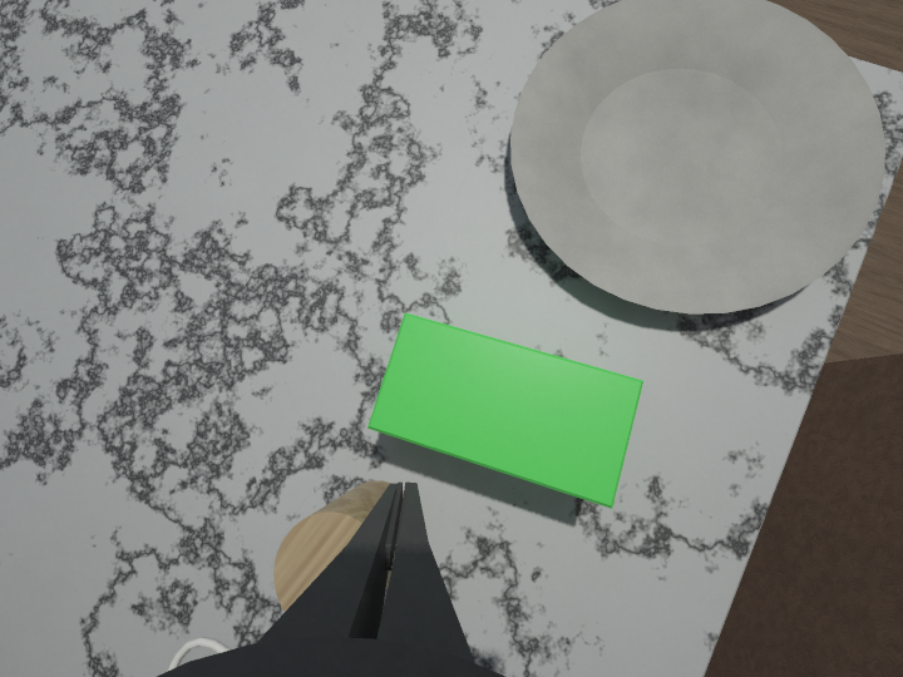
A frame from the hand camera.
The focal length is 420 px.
How far is the block at <508, 408> beyond where the jaws currently end, along the gripper axis?
A) 5.7cm
B) 2.6cm
-> A
For alignment with the plate at <697, 152>, is a rightward move of the end effector required?
A) No
B) Yes
-> B
To center the block at <508, 408> on the gripper's axis, what sideways and vertical motion is required?
A) left: 4.7cm; up: 1.5cm
B) right: 4.7cm; up: 1.5cm
-> B
How far are you from the point at <593, 275>? Measure from the fingertips.
A) 16.4cm
B) 8.1cm
-> A
